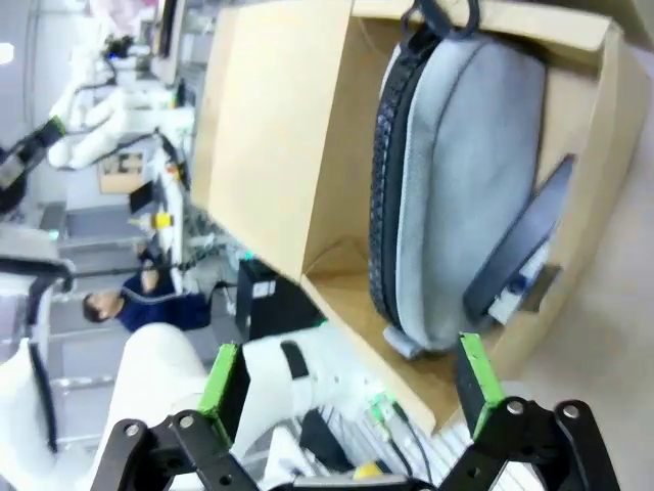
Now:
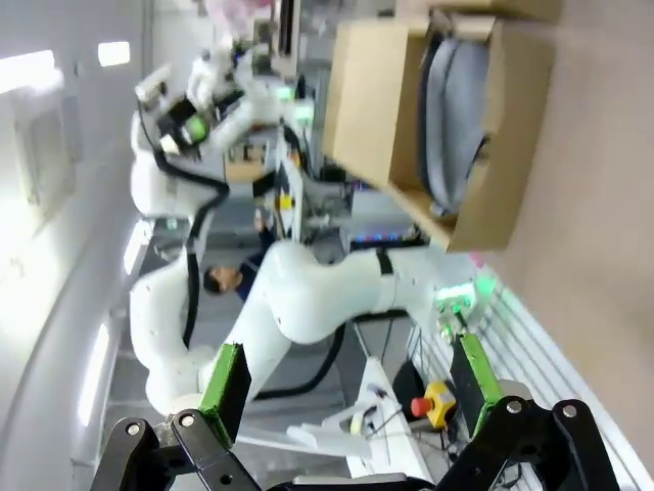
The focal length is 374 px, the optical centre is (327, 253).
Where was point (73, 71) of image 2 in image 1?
out of view
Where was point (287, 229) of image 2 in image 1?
[167, 249]
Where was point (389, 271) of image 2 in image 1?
[303, 373]
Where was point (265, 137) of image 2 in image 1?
[141, 145]
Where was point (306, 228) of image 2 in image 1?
[188, 248]
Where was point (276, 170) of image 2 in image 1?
[153, 181]
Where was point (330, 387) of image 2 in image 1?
hidden
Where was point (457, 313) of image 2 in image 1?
[393, 403]
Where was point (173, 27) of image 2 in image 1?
[56, 24]
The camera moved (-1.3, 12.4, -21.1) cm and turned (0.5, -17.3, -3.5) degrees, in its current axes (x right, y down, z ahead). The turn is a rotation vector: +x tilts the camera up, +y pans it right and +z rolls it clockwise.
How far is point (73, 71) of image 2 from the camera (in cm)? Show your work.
Same point in image 1: out of view, so can't triangulate
Estimated depth ~ 234.8 cm
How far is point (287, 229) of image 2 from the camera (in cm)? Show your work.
Same point in image 1: (167, 249)
Lens distortion: too large to triangulate
Estimated depth ~ 238.9 cm
